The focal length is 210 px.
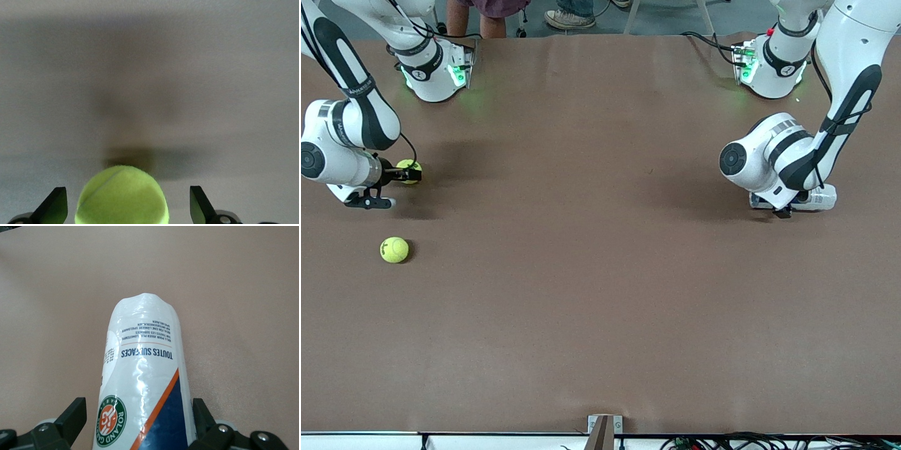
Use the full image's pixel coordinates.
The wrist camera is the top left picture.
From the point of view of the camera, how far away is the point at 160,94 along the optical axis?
0.147m

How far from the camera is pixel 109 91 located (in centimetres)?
14.6

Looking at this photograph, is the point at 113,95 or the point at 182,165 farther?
the point at 182,165

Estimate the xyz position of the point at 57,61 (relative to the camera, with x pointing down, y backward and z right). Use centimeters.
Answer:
(-3.3, -13.5, -6.0)

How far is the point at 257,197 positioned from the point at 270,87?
0.364 ft

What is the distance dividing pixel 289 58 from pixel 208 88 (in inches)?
2.09

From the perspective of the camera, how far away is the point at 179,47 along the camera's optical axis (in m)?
0.133

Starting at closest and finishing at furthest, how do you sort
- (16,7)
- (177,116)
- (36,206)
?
(16,7), (177,116), (36,206)

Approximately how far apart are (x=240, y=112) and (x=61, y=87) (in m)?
0.129

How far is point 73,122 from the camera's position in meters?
0.157

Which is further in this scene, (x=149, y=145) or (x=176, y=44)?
(x=149, y=145)

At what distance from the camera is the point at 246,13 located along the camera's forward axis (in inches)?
4.90

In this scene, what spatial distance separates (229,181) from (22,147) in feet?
0.586

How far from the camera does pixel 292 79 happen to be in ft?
0.473

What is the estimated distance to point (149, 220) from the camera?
0.439ft

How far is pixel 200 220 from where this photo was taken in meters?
0.125

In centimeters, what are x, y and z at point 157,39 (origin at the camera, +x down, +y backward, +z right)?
(-4.5, -13.1, 0.5)
